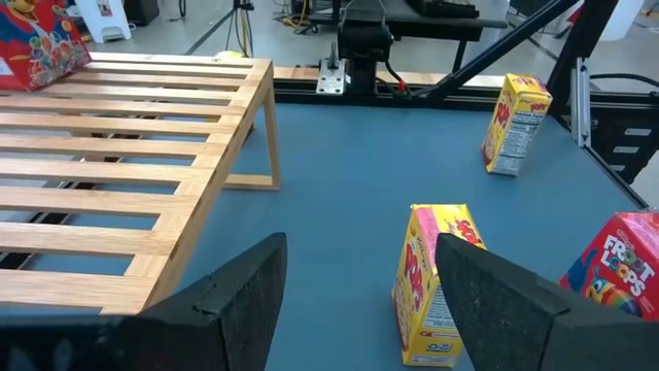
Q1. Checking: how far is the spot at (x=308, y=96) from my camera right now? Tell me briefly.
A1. The spot at (x=308, y=96) sits about 25.1 inches away.

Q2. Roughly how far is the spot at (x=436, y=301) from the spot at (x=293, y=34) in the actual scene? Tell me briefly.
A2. Straight line: 152.8 inches.

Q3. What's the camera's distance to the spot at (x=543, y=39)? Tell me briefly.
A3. Roughly 144.0 inches.

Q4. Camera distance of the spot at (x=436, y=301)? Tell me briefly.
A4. Close to 8.6 inches.

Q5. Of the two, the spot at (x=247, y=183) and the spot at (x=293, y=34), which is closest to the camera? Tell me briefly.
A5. The nearer one is the spot at (x=247, y=183).

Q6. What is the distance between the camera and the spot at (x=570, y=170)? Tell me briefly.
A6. About 19.6 inches from the camera.

